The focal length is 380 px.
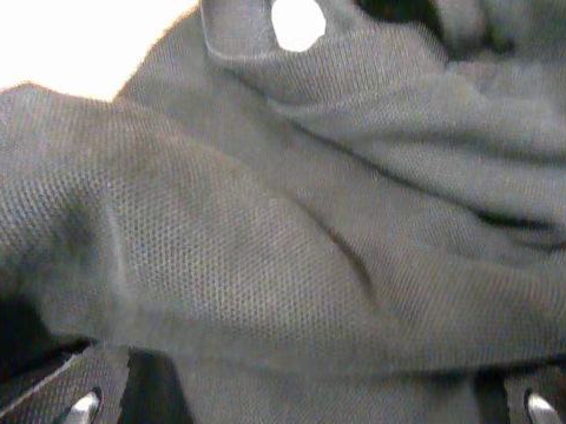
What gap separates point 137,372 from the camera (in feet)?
0.329

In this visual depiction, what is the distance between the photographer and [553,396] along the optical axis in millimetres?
70

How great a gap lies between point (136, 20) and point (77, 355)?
0.126 metres

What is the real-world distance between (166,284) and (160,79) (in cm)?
8.3

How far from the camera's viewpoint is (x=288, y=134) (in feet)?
0.397

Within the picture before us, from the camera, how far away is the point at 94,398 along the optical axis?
0.283 ft

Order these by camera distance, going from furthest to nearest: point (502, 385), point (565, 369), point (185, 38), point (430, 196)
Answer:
point (185, 38), point (430, 196), point (502, 385), point (565, 369)

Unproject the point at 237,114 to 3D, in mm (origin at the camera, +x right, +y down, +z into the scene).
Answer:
(-14, -31, 125)

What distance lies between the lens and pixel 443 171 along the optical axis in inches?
4.21

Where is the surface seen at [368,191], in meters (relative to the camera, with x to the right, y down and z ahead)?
(0.025, -0.006, 0.111)

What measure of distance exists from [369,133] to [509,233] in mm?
49

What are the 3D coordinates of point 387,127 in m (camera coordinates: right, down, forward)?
(0.030, -0.024, 0.108)

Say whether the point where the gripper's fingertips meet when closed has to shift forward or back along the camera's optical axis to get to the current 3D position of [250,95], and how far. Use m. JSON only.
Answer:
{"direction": "forward", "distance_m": 0.032}

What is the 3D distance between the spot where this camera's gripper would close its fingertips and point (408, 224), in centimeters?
4.3

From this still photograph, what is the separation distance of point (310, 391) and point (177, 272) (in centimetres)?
4.8

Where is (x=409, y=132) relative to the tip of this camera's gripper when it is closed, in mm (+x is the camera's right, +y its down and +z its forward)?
(29, -57, 13)

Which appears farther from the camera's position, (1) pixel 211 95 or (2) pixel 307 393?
(1) pixel 211 95

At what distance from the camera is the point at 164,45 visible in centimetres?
13.8

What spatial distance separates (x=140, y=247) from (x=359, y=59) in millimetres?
79

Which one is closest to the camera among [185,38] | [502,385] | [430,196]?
[502,385]

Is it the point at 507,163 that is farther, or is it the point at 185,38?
the point at 185,38

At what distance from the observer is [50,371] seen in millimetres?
74

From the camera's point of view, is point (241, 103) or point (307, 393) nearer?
point (307, 393)

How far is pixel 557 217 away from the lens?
9.9 centimetres

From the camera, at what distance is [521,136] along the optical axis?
0.102 metres

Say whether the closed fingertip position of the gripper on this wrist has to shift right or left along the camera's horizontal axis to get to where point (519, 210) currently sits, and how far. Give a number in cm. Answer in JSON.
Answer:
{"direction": "right", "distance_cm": 5.9}

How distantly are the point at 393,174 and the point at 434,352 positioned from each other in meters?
0.053
